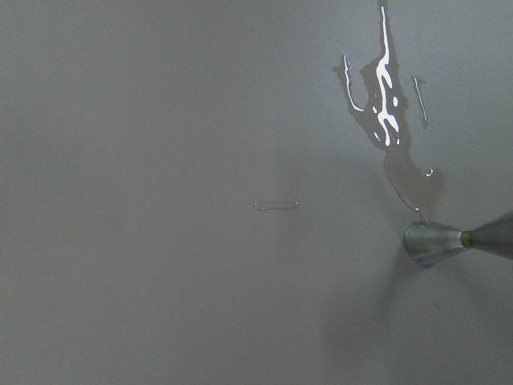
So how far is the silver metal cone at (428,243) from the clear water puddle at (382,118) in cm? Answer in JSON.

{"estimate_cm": 12.0}

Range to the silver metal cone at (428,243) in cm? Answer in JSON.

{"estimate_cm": 32.9}

